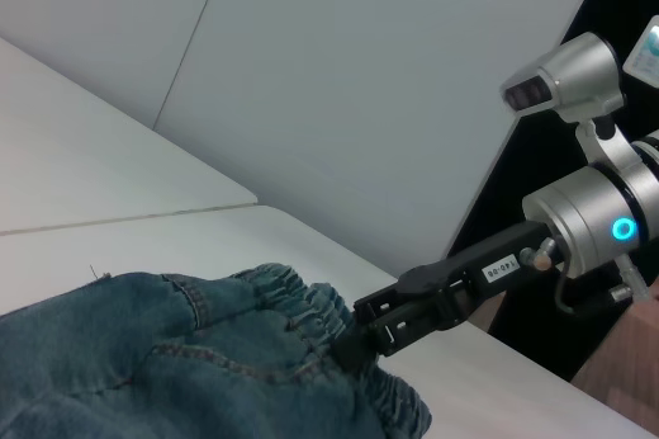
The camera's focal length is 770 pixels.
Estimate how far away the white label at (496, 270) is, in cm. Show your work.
True size ~ 2.2 cm
Edges: (485, 276), (516, 261)
Apparent size = sqrt((516 - 485)**2 + (276 - 261)**2) = 34 px
Depth = focal length * true size / apparent size = 770 * 2.2 / 34 = 49.8 cm
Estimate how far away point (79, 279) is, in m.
0.49
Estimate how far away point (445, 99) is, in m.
0.80
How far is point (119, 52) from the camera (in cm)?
97.2
